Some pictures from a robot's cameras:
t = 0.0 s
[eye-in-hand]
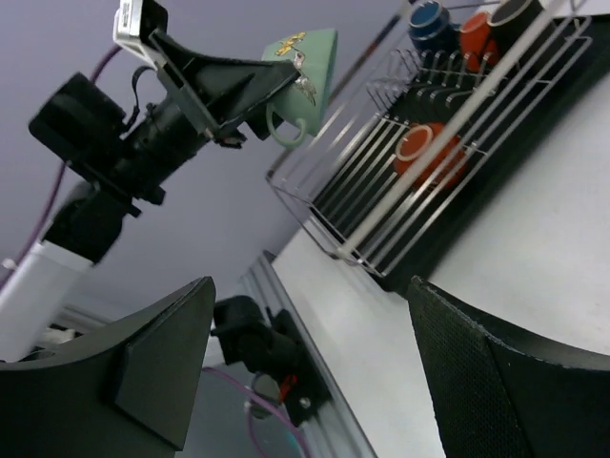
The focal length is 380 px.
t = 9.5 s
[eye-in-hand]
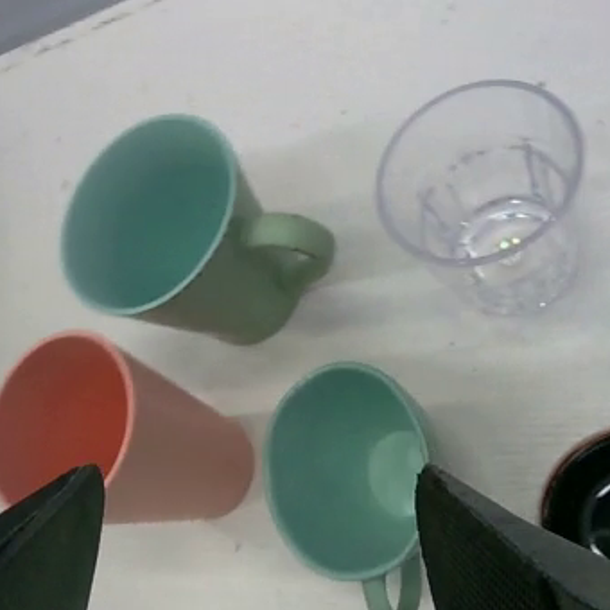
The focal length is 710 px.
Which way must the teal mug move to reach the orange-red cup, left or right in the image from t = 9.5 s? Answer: left
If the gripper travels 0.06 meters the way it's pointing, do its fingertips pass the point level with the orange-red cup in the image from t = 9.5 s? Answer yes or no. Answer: no
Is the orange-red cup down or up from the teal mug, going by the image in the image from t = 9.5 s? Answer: down
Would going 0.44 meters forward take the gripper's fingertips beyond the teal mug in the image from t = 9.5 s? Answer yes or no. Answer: yes
